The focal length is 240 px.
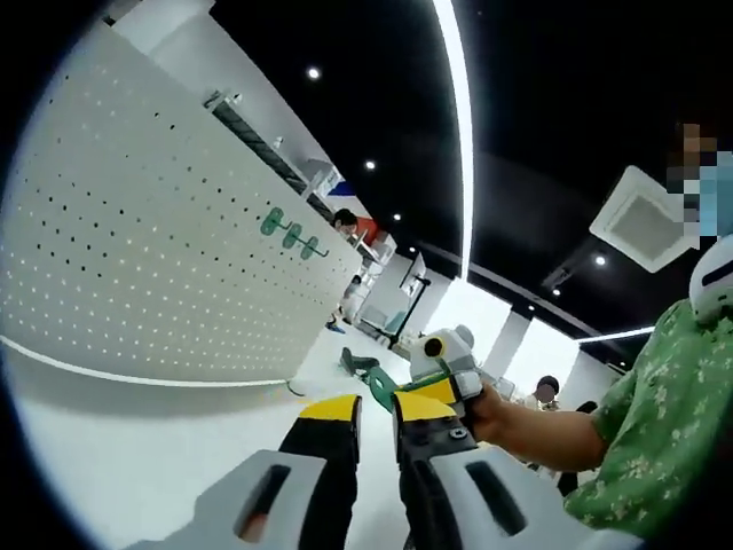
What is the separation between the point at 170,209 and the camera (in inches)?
7.60

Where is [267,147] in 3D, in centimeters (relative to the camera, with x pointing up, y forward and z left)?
(133.7, 200.5, 105.3)

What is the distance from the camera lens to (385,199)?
4457 millimetres

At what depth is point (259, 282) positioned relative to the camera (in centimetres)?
36.0

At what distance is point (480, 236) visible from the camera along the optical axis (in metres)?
3.880

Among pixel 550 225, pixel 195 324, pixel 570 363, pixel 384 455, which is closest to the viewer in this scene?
pixel 195 324

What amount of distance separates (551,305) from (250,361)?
587.6cm

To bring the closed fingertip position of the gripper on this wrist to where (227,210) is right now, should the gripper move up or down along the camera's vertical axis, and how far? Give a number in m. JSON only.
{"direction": "up", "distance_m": 0.140}

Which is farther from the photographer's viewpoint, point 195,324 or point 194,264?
point 195,324

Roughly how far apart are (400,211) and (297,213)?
4.503m

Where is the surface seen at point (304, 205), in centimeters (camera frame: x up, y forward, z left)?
(12.0, 36.7, 11.0)

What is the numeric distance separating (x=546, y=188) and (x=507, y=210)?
801 millimetres

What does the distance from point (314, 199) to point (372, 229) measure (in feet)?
7.774

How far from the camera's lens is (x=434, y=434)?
70mm

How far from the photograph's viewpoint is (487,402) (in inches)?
8.90

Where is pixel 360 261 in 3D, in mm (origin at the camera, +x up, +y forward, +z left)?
(45, 590, 29)

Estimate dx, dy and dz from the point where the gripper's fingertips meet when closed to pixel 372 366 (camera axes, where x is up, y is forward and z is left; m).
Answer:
(-0.310, 0.853, -0.005)

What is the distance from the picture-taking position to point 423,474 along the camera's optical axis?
0.051 meters

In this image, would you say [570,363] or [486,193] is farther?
[570,363]

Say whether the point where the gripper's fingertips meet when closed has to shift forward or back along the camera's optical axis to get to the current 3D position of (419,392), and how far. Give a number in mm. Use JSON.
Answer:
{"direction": "forward", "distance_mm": 19}

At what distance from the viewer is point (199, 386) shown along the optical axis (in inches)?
12.45

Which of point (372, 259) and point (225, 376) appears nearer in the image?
point (225, 376)

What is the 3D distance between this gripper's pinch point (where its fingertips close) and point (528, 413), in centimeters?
25.5

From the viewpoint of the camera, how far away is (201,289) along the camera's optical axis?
0.273 m

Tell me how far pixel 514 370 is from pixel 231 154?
606.7 cm

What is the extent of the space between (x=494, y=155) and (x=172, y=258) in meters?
2.793

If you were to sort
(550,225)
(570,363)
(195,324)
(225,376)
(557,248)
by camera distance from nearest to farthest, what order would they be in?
1. (195,324)
2. (225,376)
3. (550,225)
4. (557,248)
5. (570,363)
